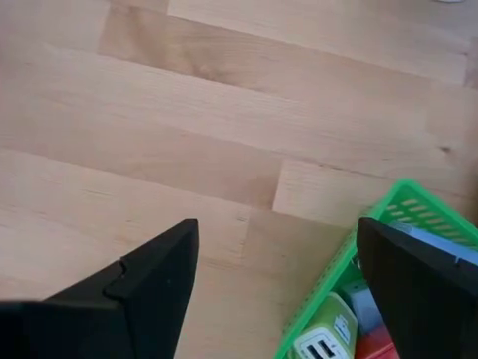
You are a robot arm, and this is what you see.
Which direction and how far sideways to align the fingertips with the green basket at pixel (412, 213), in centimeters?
Measured left/right from the fingertips, the green basket at pixel (412, 213) sits 10.4 cm to the right.
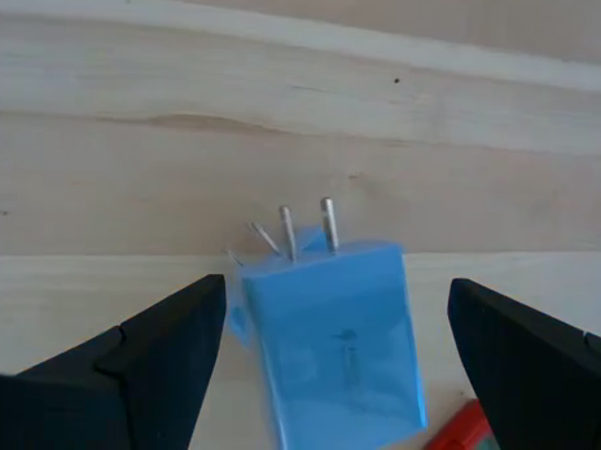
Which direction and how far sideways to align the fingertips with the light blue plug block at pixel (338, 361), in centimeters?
Measured left/right from the fingertips, the light blue plug block at pixel (338, 361) sits 0.1 cm to the right.
